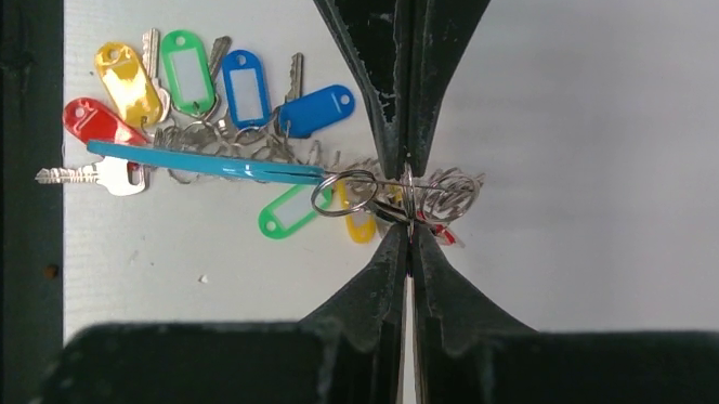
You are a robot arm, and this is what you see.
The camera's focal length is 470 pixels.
Would the red key at (93,121) have to move leftward in the picture to reach its centre?
no
Going by the picture, should the red key at (93,121) be shifted left or right to make it less off-centre?
right
